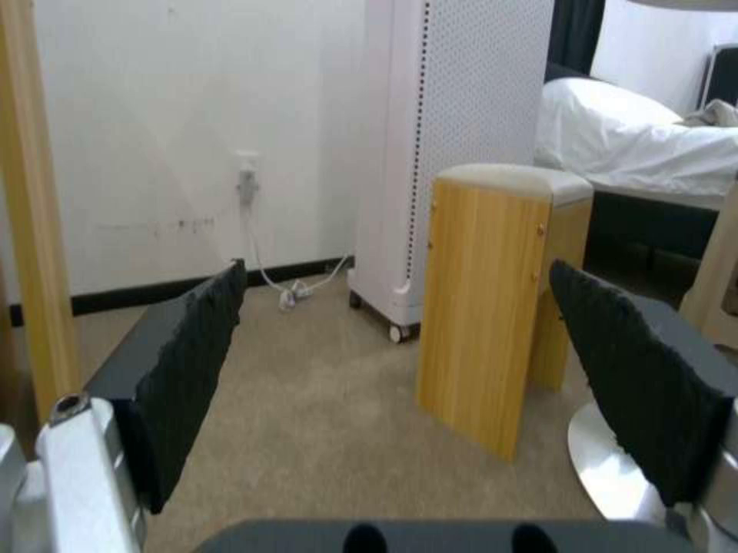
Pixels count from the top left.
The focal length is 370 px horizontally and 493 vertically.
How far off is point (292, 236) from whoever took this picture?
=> Around 1.49m
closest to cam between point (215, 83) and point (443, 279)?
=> Point (443, 279)
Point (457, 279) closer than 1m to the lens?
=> Yes
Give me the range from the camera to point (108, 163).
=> Around 1.10m
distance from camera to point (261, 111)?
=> Around 1.33m
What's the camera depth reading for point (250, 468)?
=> Around 0.69m
